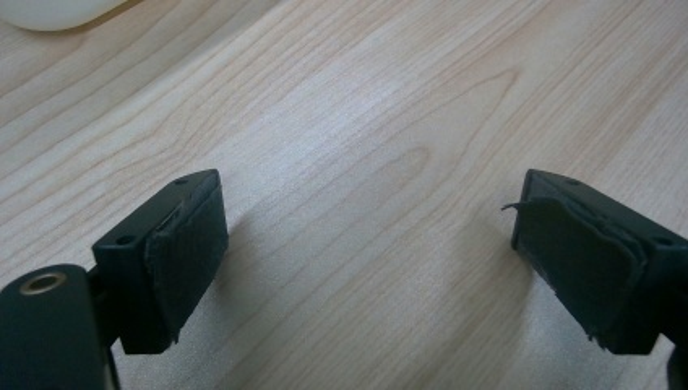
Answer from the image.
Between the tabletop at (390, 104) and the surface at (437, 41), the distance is 3.6 cm.
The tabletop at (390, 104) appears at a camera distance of 12.1 cm.
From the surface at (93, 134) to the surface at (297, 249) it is 8.0 cm.
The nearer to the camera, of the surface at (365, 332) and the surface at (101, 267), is the surface at (101, 267).
